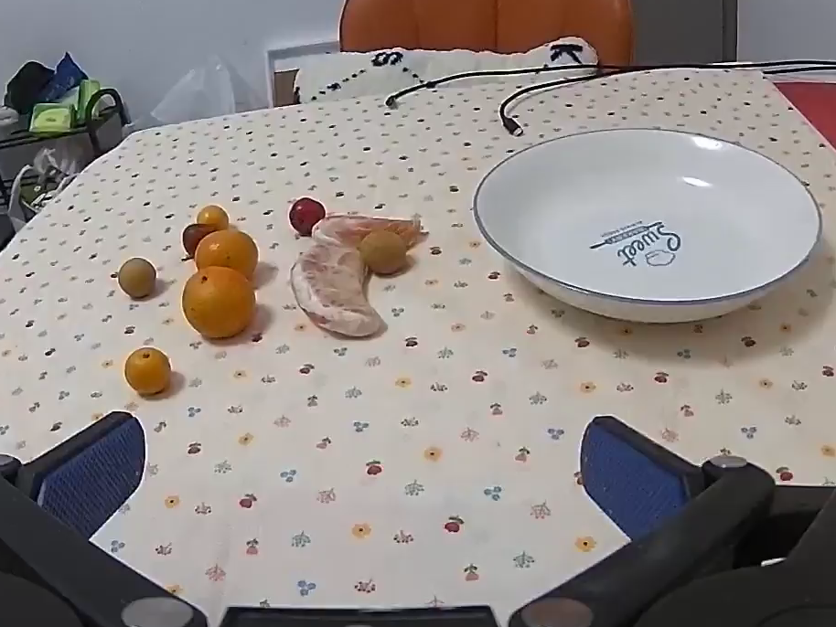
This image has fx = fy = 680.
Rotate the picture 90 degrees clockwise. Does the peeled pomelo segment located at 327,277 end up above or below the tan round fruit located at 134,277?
below
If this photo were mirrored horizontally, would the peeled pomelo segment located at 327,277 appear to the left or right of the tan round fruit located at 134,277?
left
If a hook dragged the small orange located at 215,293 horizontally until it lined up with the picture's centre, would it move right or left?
right
